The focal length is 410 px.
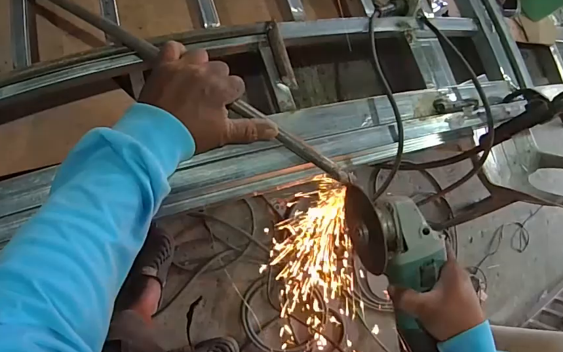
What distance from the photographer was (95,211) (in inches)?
11.36

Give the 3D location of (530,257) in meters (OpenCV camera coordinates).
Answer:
(1.188, 0.362, 1.622)

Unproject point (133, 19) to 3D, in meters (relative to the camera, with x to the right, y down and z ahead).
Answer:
(-0.207, -0.227, 0.520)

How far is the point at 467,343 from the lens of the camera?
0.38m

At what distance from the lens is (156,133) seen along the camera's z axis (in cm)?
36.1

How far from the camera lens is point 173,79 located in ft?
1.24

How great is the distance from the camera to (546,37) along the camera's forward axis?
2.812ft

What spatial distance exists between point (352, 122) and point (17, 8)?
1.446 feet

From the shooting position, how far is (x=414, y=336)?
1.435ft

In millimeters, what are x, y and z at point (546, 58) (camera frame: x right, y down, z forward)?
(719, -328, 891)

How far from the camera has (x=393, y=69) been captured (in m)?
0.71

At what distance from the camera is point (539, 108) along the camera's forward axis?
513 millimetres

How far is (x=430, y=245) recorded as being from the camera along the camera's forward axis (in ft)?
1.35
